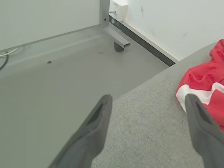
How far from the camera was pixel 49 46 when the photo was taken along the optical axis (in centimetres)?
88.6

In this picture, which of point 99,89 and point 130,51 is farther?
point 130,51

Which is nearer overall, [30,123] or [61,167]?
[61,167]

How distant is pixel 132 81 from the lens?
788mm

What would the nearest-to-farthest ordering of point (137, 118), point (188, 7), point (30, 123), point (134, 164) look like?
point (134, 164), point (137, 118), point (30, 123), point (188, 7)

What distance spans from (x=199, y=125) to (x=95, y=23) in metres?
0.865

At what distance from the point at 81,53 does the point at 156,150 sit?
726 millimetres

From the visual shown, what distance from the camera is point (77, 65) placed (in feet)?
2.685

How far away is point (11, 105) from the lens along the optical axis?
0.643 metres

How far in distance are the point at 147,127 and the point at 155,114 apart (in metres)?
0.026

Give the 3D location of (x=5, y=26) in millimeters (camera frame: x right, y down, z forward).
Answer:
(-348, -191, 678)

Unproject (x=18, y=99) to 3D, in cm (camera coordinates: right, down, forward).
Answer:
(-30.7, 5.4, 66.3)

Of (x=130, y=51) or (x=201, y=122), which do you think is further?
(x=130, y=51)

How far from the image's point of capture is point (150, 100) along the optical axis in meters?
0.283

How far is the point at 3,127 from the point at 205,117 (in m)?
0.626

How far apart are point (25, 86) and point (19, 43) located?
16.1cm

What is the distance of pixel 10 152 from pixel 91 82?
351 mm

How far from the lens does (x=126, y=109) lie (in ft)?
0.905

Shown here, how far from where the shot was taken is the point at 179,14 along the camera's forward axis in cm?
70.8

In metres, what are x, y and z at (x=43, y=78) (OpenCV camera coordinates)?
(-0.253, -0.019, 0.747)

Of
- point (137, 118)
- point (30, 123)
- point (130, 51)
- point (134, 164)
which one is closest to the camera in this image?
point (134, 164)

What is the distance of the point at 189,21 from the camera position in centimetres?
68.9

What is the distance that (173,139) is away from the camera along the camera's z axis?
22.7 cm
